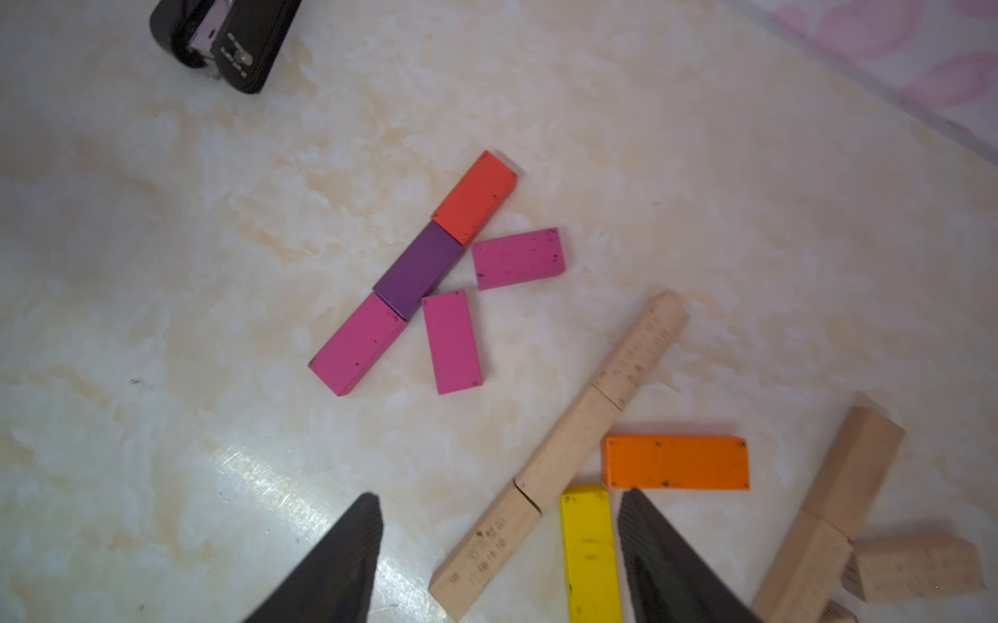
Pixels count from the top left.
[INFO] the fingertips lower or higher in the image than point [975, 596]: higher
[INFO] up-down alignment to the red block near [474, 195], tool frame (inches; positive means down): -1.9
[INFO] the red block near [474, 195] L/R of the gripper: left
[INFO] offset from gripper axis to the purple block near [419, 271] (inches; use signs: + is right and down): [-2.0, -0.3]
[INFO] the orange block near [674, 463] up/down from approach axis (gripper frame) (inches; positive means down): 3.5
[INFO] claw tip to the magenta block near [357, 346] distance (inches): 6.3
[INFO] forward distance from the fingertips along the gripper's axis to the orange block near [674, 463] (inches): 3.7
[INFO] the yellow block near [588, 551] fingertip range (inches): 6.0
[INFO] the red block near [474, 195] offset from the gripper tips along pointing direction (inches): 7.3
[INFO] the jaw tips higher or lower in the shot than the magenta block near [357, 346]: lower
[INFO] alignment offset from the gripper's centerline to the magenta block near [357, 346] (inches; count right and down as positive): [-3.5, 1.2]
